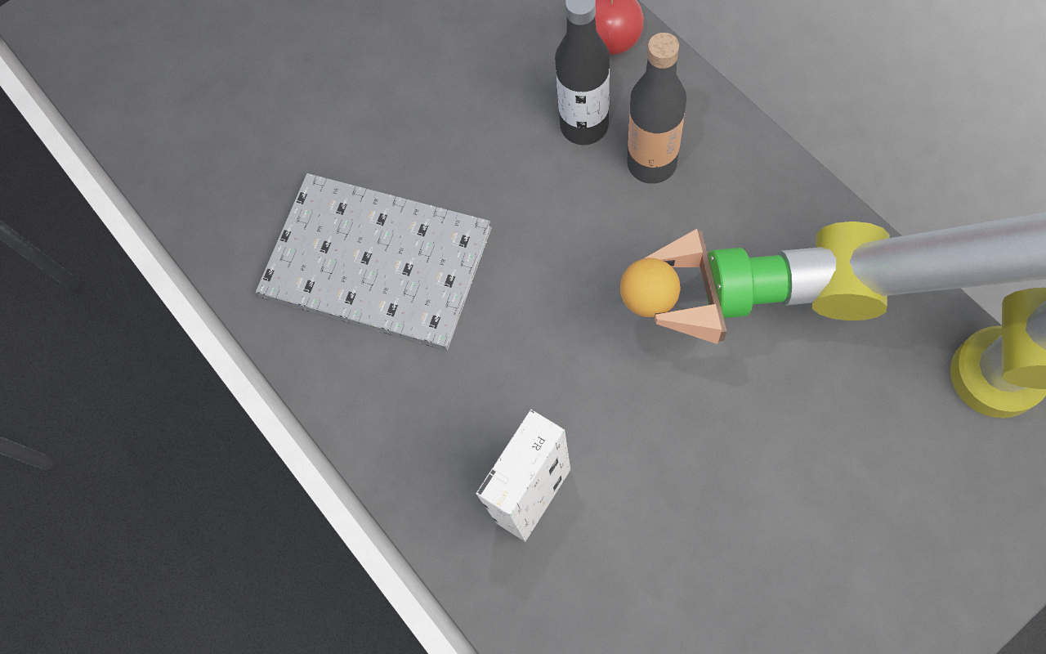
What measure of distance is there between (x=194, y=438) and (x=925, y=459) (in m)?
1.391

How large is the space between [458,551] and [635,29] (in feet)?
2.132

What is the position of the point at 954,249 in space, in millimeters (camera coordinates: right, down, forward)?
(378, -68, 852)

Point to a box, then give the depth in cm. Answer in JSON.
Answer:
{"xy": [526, 475], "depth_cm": 87.1}

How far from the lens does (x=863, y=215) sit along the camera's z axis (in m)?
1.131

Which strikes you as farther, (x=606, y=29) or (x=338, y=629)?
(x=338, y=629)

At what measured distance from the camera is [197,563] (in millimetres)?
1830

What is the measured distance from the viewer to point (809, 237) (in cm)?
112.7

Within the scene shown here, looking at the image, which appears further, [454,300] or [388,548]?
[454,300]

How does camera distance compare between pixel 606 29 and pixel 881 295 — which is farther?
pixel 606 29

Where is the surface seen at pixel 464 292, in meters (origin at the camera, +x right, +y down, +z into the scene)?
(-0.067, -0.040, 1.117)

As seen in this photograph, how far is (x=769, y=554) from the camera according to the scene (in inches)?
39.81

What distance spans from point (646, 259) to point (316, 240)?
41.4cm

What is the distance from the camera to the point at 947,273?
33.98 inches

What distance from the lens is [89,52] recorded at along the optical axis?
4.241 feet

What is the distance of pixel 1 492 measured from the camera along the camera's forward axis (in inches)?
75.03

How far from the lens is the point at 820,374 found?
1.071 meters

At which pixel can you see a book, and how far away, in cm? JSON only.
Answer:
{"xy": [375, 261], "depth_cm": 113.9}

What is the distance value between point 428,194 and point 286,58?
28.2 cm
